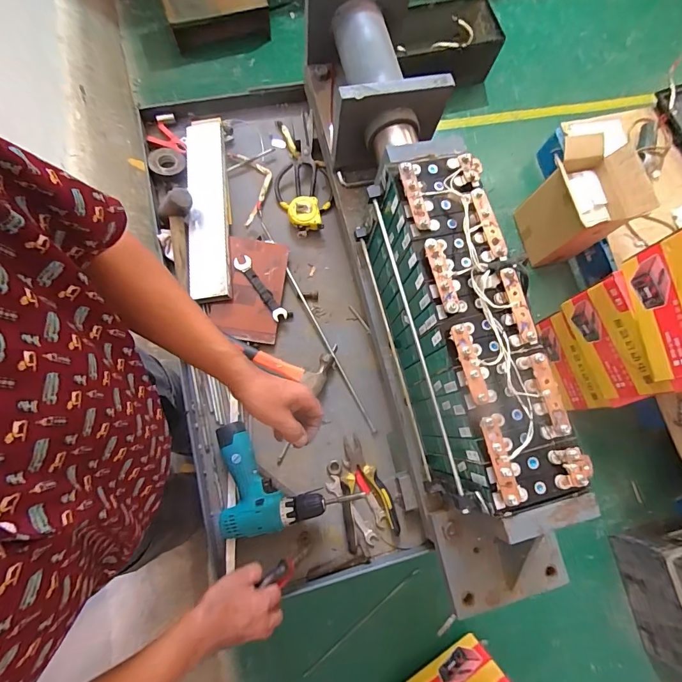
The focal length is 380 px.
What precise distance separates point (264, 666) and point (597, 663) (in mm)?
1119

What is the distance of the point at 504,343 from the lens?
0.518 metres

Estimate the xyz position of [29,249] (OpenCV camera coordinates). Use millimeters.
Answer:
(-196, -58, 243)

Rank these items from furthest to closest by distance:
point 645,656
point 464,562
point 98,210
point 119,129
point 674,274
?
point 119,129
point 645,656
point 674,274
point 464,562
point 98,210

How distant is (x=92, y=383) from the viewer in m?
0.296

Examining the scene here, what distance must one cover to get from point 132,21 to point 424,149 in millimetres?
1968

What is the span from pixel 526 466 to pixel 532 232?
145.8 cm

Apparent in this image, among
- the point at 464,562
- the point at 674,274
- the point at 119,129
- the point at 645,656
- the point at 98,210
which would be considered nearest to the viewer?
the point at 98,210

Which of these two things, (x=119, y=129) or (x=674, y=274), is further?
(x=119, y=129)

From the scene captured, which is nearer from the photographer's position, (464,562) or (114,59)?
(464,562)

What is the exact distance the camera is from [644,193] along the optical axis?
1354mm

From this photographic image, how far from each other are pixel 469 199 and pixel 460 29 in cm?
164.0

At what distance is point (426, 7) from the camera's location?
1.640 metres

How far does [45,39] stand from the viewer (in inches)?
53.87

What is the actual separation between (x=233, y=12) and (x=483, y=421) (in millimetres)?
1939

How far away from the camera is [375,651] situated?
1.293 metres

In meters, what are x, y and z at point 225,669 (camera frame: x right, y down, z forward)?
(-0.373, 1.056, 1.238)

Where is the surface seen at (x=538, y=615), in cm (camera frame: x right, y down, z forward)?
(68.1, 95.0, 133.0)

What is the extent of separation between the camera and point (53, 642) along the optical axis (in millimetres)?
272

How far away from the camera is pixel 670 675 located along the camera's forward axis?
126.3 cm

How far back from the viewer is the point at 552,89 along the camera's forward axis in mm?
1915

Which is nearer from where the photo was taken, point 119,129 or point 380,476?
point 380,476

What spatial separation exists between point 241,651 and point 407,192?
4.837 feet
